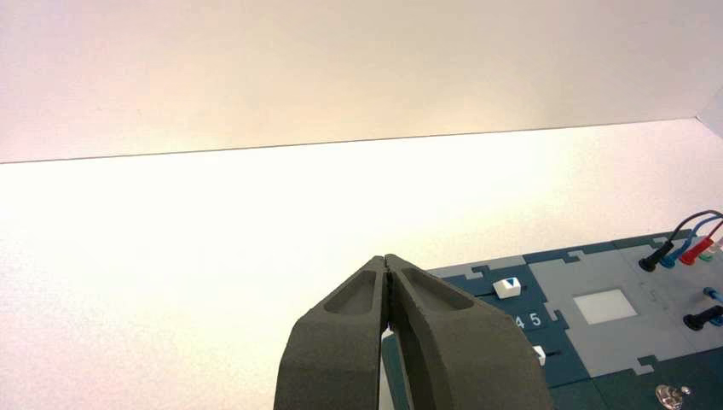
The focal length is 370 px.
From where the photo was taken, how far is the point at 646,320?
0.997 ft

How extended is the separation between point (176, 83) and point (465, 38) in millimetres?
361

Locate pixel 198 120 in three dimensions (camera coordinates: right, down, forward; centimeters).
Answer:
(-21.2, -11.3, 48.0)

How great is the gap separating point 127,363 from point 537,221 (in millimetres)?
481

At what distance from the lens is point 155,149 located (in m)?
0.50

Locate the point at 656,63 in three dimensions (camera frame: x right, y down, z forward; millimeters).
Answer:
(449, -217, 554)

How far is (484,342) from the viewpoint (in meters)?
0.07

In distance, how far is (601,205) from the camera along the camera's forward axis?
1.650ft

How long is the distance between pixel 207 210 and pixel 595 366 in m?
0.42

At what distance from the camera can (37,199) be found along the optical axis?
0.44 metres

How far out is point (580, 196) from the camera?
1.678 ft

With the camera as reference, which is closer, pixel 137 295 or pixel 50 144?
pixel 137 295

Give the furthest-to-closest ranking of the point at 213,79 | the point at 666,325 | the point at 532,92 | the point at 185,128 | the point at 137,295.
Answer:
the point at 532,92
the point at 185,128
the point at 213,79
the point at 137,295
the point at 666,325

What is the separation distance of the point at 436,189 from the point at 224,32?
320mm

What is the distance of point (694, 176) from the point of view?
55.4 centimetres

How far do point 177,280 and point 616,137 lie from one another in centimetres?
67.9

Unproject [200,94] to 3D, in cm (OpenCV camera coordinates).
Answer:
(-19.7, -13.8, 45.5)

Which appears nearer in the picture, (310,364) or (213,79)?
(310,364)

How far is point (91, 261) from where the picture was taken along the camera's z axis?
1.300 feet

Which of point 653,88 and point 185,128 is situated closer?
point 185,128

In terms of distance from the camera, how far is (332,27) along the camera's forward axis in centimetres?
42.6

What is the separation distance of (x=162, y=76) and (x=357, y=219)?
11.25 inches

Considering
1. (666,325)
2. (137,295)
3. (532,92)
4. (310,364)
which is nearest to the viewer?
(310,364)
